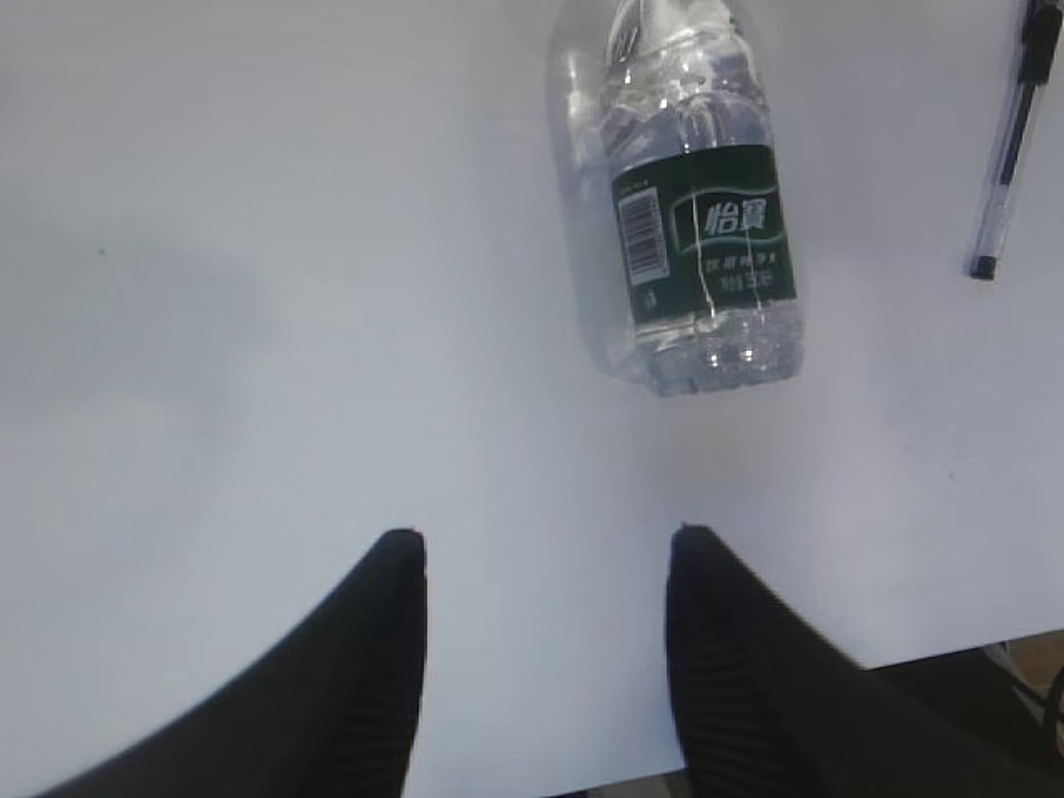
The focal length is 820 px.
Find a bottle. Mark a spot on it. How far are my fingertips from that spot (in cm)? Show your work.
Where the fingertips would meet: at (547, 586), depth ≈ 12.0 cm
Bottle: at (685, 108), depth ≈ 27.9 cm
Ahead = object depth − fingertip depth = 27.9 − 12.0 = 15.9 cm
Right of the fingertips ≈ 5.0 cm
Down from the fingertips ≈ -12.1 cm
Straight-line distance = √(ahead² + right² + down²) = √(15.9² + 5.0² + (-12.1)²) = 20.6 cm
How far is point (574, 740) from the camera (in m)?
0.33
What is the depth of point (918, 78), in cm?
33.8
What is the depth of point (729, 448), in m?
0.34
